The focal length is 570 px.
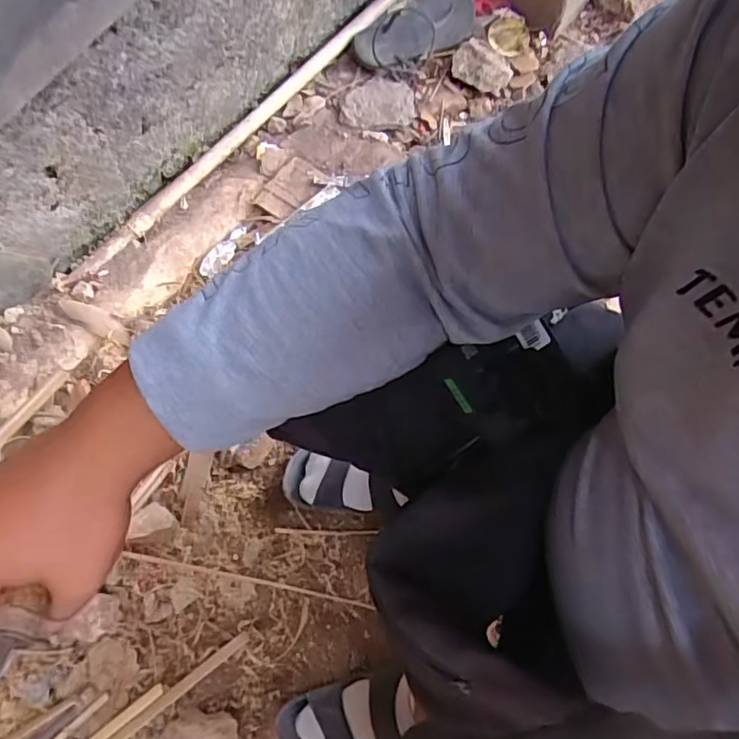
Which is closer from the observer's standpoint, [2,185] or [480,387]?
[480,387]

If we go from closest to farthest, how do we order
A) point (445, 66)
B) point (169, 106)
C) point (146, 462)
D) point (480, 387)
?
point (146, 462), point (480, 387), point (169, 106), point (445, 66)

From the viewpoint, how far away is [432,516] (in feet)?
1.166

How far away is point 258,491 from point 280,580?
0.118m

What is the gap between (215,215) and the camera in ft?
2.929

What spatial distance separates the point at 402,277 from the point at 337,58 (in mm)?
892

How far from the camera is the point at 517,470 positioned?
36.8cm

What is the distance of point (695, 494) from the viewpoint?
0.262 metres

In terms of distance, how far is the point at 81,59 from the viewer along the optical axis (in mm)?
664

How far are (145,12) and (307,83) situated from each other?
0.350 meters

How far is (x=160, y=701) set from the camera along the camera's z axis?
25.59 inches

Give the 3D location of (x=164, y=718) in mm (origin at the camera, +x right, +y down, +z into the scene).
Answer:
(-238, 405, 667)

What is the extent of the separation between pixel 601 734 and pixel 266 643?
529 mm

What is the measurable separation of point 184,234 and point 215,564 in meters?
0.492

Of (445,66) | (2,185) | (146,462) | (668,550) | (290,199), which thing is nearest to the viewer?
(668,550)

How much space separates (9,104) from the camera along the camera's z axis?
2.080ft

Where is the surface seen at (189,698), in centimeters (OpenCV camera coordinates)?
(-21.1, 38.7, 67.6)

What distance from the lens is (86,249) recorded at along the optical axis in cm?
84.8

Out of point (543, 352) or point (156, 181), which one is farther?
point (156, 181)

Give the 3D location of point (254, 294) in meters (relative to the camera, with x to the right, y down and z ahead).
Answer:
(-0.064, -0.042, 0.313)

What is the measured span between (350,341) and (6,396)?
0.664 metres

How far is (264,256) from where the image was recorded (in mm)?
322
